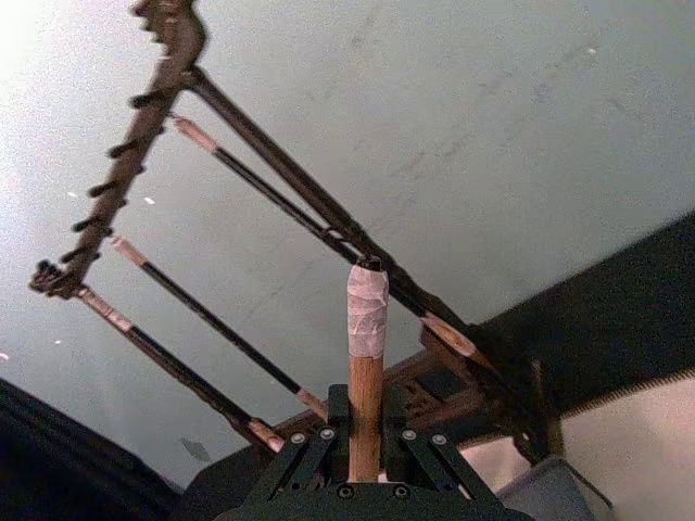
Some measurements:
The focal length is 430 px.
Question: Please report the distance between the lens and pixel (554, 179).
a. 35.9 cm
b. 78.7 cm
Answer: a

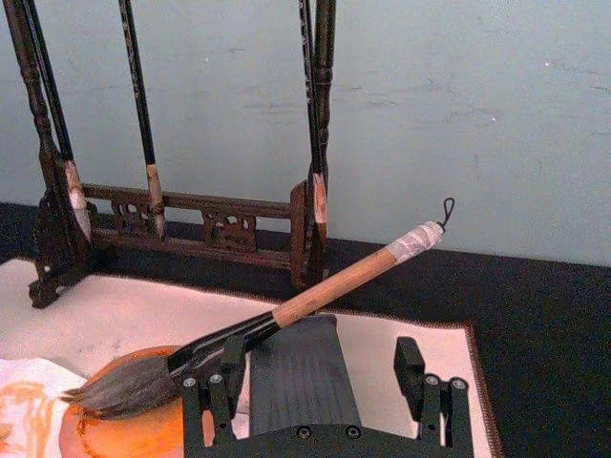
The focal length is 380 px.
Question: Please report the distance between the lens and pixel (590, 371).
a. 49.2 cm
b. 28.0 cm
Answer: b

